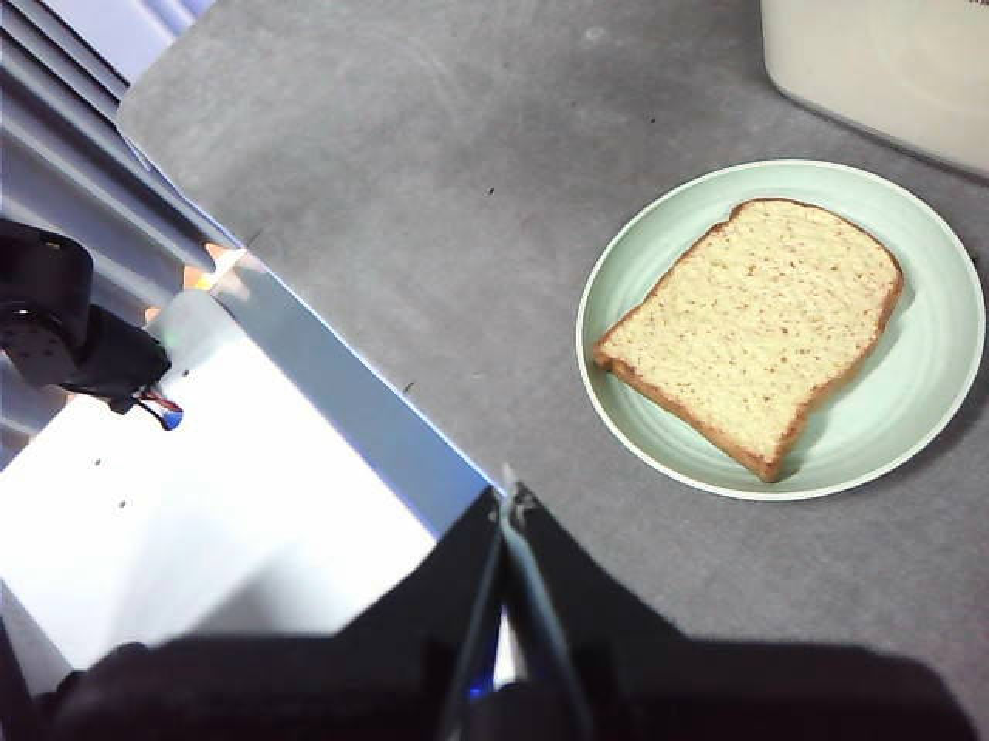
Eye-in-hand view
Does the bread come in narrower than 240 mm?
yes
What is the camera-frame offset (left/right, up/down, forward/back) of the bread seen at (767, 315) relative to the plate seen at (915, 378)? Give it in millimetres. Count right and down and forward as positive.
-66, -33, +20
